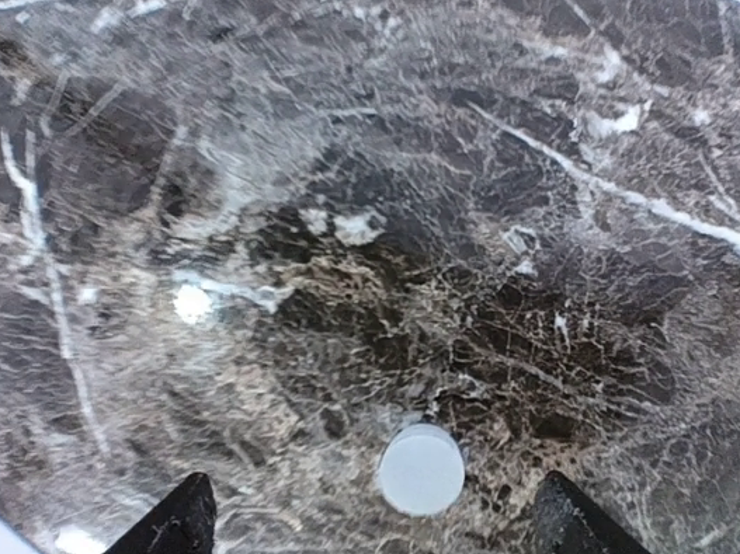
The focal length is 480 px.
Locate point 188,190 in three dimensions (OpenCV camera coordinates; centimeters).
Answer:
(-6.8, -3.2, 16.9)

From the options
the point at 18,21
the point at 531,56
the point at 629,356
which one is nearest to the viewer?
the point at 629,356

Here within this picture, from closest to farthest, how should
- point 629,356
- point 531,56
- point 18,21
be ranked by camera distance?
point 629,356 → point 531,56 → point 18,21

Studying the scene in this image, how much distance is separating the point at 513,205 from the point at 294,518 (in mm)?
127

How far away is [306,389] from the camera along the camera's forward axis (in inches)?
5.97

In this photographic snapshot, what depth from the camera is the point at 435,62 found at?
16.8 cm

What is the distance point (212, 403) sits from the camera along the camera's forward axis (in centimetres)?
15.4

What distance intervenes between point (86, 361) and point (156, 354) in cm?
3.3

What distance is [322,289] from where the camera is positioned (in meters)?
0.157

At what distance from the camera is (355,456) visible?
5.75 inches

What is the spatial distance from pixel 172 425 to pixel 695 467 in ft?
0.601

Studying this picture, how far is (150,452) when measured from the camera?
153 mm

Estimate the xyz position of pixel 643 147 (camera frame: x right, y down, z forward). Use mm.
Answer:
(102, -47, 154)

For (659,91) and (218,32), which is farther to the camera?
(218,32)

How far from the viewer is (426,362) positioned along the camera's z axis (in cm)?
14.9

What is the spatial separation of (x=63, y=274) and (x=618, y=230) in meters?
0.212

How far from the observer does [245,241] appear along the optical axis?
163 mm

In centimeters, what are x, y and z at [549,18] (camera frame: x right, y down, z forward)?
(7.4, -10.5, 16.8)

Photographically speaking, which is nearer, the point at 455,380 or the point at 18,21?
the point at 455,380

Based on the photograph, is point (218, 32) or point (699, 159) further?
point (218, 32)

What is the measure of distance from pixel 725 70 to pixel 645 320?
0.398ft

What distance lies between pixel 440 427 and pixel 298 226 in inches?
3.18

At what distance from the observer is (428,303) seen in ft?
0.500
